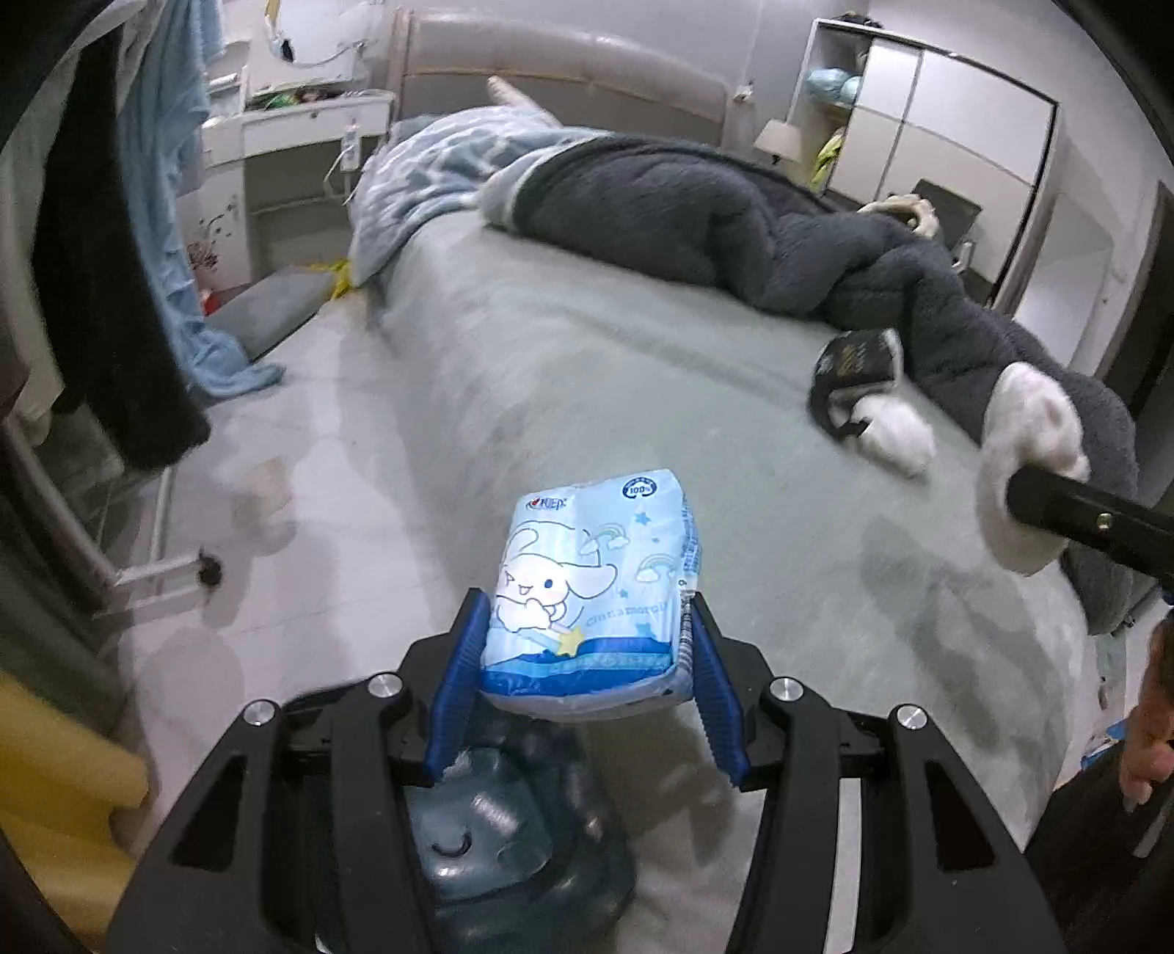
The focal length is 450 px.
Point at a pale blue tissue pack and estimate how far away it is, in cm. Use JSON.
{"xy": [596, 581], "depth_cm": 11.6}
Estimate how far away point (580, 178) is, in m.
0.398
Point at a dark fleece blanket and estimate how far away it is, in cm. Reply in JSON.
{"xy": [670, 210], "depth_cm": 37.0}
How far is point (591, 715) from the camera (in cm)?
9.8
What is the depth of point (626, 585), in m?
0.114
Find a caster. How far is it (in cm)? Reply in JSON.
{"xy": [210, 574], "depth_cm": 50.7}
